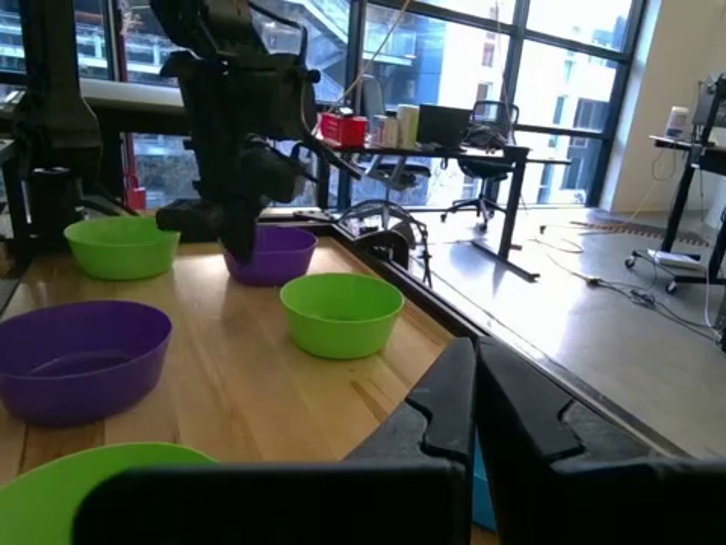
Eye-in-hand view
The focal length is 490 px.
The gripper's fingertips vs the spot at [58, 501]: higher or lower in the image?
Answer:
higher
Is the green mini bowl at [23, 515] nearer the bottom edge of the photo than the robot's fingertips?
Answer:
yes
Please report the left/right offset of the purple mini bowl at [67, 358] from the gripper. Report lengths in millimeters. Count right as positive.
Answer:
-302
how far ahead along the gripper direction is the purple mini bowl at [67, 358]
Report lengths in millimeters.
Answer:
243
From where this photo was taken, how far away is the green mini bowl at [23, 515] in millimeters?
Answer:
226
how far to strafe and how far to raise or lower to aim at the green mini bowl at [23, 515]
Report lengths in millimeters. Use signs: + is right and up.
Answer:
(-201, -129)
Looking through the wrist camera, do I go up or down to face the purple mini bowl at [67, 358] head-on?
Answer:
down
